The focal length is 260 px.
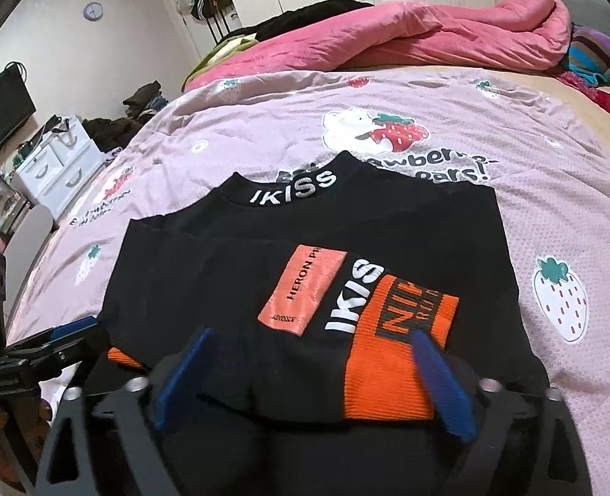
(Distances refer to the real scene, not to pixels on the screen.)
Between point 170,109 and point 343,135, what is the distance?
502mm

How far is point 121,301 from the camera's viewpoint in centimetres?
21.4

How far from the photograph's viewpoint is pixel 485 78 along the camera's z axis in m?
0.38

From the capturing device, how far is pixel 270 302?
178 millimetres

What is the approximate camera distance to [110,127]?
1.29m

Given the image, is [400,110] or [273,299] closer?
[273,299]

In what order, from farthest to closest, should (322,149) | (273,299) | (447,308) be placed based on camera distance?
1. (322,149)
2. (273,299)
3. (447,308)

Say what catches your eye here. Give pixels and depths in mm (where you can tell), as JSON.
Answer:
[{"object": "pink quilt", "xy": [401, 35]}, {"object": "orange cuff", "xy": [397, 363], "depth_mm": 122}]

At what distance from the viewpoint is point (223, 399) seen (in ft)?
0.44

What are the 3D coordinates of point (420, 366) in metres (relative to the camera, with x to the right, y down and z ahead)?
(0.053, 0.054, 0.102)

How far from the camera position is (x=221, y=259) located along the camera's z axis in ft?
0.74

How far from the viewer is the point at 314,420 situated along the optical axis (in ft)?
0.38

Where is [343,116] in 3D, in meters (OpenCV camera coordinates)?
(0.058, -0.207, 0.372)

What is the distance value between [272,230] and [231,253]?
1.69 inches

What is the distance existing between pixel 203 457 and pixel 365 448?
0.341ft

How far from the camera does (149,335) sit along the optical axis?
0.17 metres

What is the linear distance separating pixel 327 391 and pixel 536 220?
0.754 ft

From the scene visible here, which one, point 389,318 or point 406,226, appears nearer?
point 389,318
